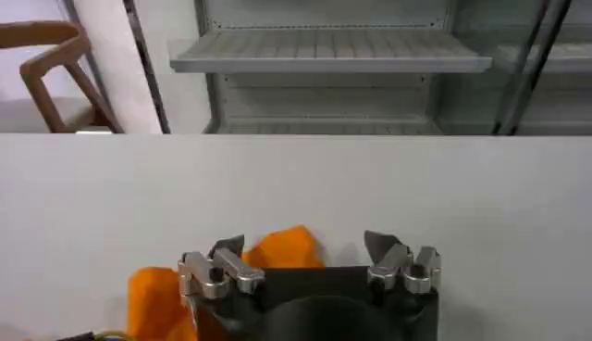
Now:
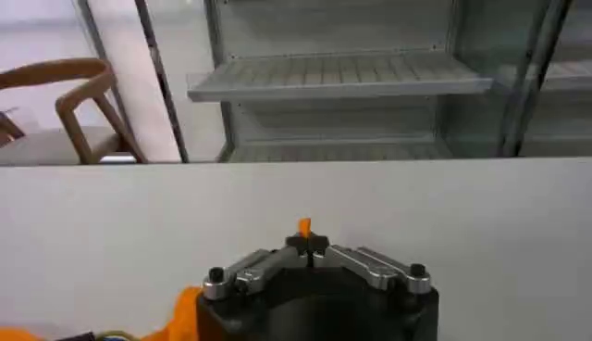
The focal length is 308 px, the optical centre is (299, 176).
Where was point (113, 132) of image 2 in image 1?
[88, 104]
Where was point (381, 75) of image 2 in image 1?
[377, 50]
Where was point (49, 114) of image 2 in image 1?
[16, 82]
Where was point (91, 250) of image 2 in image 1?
[52, 232]
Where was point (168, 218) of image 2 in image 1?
[146, 196]
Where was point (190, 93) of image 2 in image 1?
[172, 62]
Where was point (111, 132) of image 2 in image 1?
[86, 103]
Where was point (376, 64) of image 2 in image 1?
[371, 39]
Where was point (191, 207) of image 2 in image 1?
[173, 183]
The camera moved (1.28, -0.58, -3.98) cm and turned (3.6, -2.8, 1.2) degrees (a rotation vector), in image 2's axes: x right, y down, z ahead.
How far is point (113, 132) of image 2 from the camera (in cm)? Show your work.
Same point in image 1: (88, 104)
Lens distortion: small
Without the rotation = (88, 104) rotated by (-3.6, 2.8, -1.2) degrees = (111, 130)
Parallax in x = 111 - 113 = -2 px, too small to triangulate
Depth ≈ 134.7 cm
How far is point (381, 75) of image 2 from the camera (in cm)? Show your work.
Same point in image 1: (377, 50)
Lens distortion: small
Without the rotation = (377, 50) rotated by (-3.6, 2.8, -1.2) degrees = (389, 69)
Parallax in x = 389 - 381 = 8 px, too small to triangulate
Depth ≈ 94.7 cm
